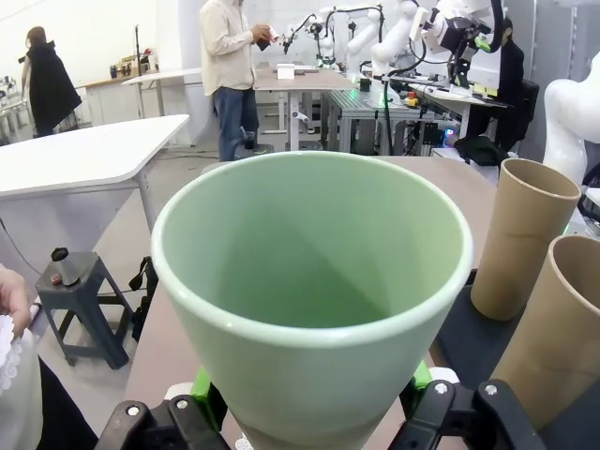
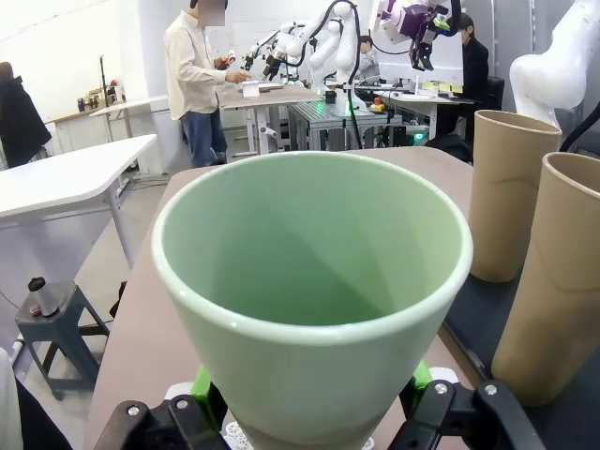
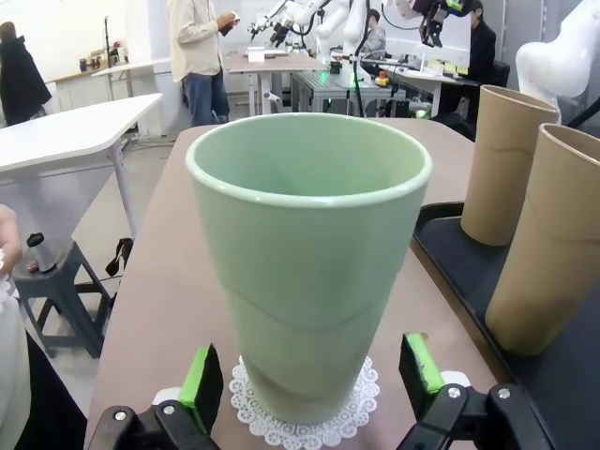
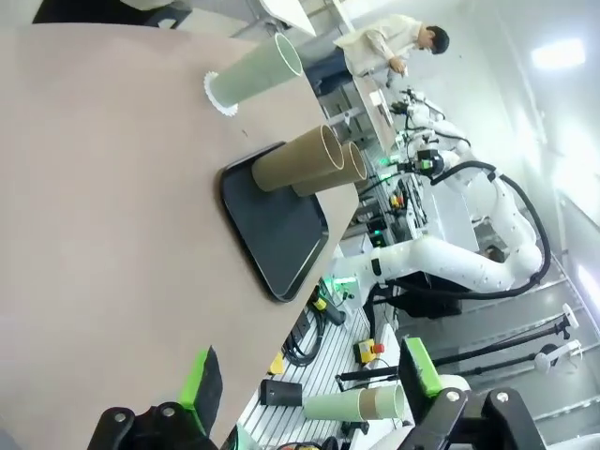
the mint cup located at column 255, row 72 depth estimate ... 55 centimeters
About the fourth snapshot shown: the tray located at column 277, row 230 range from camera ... 66 centimeters
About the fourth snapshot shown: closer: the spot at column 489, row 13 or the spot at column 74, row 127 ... the spot at column 74, row 127
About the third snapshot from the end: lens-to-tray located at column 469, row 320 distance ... 26 centimeters
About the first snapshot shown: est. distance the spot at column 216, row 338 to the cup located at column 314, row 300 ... 8 centimeters
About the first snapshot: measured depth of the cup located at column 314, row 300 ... 14 centimeters
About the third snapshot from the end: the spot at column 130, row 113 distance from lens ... 315 centimeters
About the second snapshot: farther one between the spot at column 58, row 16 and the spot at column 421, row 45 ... the spot at column 58, row 16
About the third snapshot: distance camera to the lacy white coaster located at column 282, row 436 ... 17 centimeters
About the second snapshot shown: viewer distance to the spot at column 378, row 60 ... 214 centimeters
